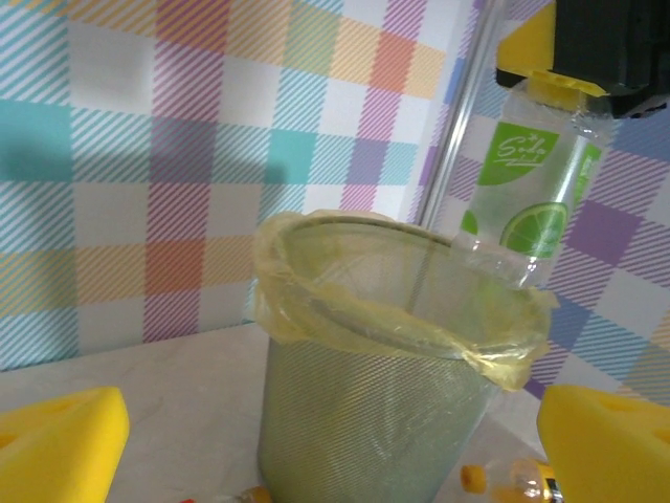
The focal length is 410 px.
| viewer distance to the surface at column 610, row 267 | 27 inches. |
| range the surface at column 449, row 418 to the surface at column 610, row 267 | 21 inches. |
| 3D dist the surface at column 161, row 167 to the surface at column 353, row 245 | 11 inches. |
